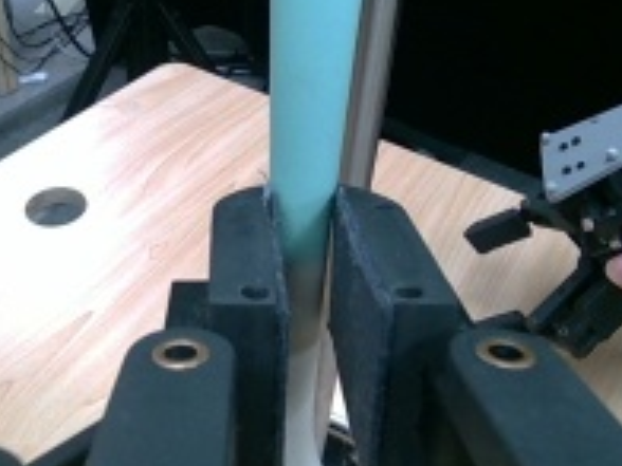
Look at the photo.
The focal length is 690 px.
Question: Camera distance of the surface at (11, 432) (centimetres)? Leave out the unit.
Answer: 39.0

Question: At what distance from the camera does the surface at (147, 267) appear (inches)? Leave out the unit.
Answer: 19.7

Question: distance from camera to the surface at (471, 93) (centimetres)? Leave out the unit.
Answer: 103.9

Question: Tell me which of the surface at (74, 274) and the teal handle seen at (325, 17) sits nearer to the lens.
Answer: teal handle seen at (325, 17)

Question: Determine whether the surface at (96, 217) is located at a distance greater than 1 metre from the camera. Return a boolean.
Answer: false

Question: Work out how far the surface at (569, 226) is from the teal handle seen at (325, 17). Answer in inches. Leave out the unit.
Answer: 15.8

